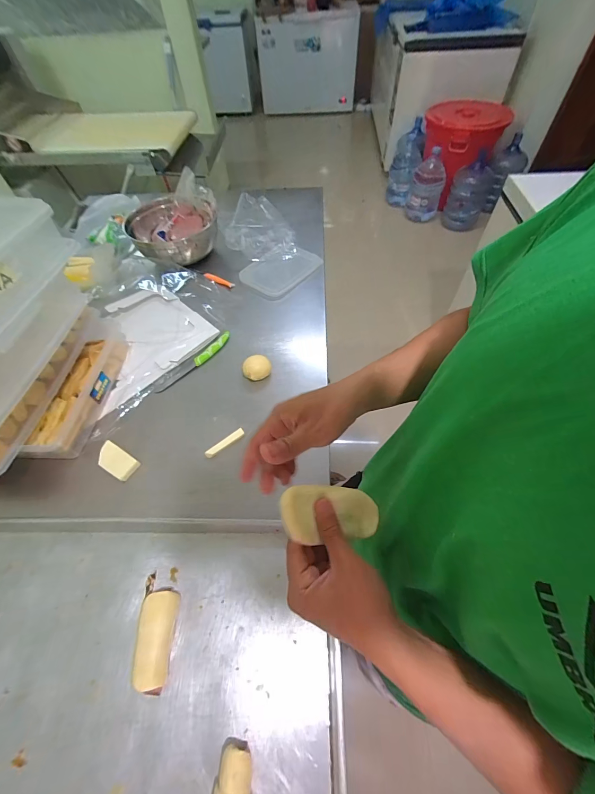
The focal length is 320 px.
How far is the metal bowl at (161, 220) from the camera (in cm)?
85.3
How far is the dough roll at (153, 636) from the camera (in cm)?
39.1
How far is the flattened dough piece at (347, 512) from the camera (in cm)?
32.6
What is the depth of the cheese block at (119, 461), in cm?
54.2
